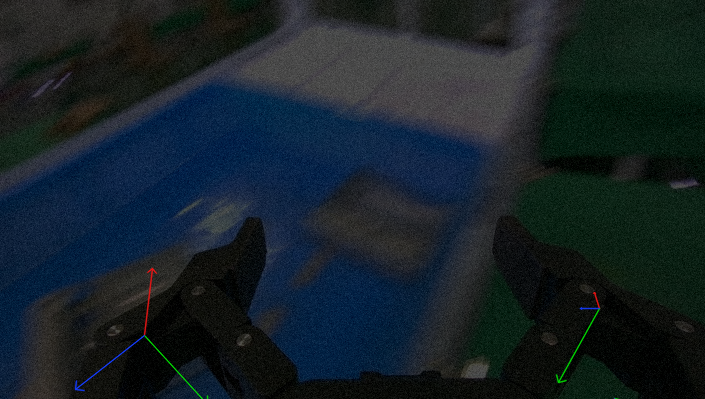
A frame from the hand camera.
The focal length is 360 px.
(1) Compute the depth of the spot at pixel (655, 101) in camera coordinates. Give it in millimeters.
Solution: 1046 mm
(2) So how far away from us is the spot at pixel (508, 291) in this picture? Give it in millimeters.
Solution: 577 mm
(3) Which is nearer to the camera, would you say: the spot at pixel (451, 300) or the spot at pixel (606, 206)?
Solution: the spot at pixel (451, 300)
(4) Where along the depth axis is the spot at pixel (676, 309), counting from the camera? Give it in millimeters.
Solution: 510 mm
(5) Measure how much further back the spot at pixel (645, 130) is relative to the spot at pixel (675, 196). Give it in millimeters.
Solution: 425 mm
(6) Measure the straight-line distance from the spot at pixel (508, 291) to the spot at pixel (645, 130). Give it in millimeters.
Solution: 907 mm
